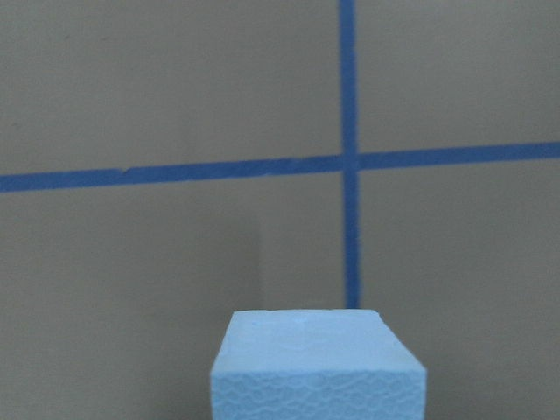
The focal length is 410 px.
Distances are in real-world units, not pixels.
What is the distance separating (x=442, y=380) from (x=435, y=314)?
0.039 metres

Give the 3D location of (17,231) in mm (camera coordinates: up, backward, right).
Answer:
(-11, -229, -149)

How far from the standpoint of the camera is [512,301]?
242 mm

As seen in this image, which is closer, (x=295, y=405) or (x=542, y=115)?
(x=295, y=405)

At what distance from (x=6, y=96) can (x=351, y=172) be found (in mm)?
201

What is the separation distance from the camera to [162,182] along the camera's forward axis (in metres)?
0.232

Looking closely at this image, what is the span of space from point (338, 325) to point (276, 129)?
0.124 m

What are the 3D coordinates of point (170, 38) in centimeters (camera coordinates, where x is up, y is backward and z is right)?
(9.9, -23.1, -6.3)

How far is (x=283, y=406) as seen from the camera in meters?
0.122

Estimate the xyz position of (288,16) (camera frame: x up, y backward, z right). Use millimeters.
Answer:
(112, -233, 5)

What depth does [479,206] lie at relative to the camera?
240 millimetres

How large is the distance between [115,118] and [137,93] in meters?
0.019

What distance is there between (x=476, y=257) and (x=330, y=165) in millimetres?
103

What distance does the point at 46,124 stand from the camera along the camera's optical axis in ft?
0.753

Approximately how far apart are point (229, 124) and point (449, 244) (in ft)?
0.481

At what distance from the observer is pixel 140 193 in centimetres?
23.2

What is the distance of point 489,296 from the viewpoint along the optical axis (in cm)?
24.1

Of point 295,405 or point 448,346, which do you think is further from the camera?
point 448,346

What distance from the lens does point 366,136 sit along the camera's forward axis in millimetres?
237

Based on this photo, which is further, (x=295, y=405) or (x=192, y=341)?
(x=192, y=341)

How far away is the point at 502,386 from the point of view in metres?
0.242
